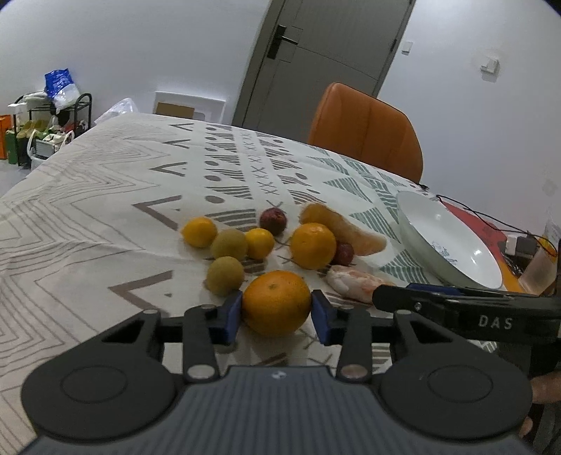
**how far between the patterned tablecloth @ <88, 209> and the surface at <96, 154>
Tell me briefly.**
approx 0.123 m

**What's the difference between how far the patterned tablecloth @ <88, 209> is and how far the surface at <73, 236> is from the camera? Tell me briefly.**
By about 0.025 m.

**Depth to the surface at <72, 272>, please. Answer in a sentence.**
I'd estimate 0.135 m.

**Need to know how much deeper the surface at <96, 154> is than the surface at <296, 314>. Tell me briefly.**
0.120 m behind.

